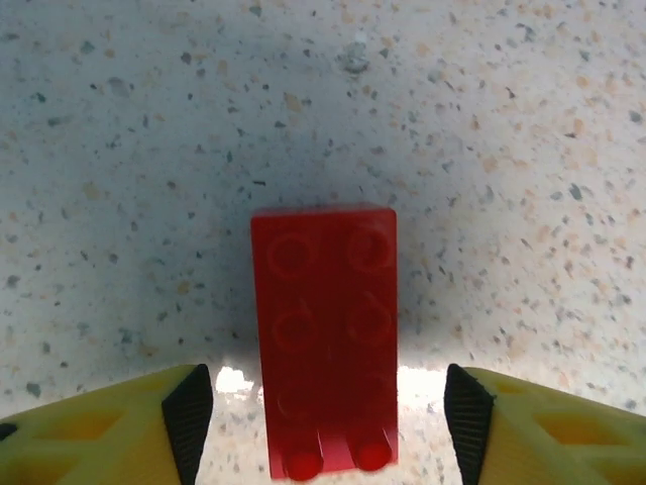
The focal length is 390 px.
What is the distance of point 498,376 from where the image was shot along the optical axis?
0.270ft

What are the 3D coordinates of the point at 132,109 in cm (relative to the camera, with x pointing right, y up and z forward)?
(-4.5, 3.1, 9.2)

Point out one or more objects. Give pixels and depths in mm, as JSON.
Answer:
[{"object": "red brick", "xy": [325, 344], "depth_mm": 87}]

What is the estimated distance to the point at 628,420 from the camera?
0.210 feet

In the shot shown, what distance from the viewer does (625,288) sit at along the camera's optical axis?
119 millimetres

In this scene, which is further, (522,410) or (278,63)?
(278,63)

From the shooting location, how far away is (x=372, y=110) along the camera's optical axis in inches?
3.92

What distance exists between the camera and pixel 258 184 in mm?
99

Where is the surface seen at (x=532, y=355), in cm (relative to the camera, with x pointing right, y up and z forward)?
(6.4, -3.4, 11.8)

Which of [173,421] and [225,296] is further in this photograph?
[225,296]

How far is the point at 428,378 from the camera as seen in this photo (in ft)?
0.377

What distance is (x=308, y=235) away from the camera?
3.29 inches

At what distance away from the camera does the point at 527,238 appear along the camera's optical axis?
0.111 m

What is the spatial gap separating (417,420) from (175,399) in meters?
0.075

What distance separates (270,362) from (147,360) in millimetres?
38

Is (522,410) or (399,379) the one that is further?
(399,379)

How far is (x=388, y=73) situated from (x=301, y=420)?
8.6 cm
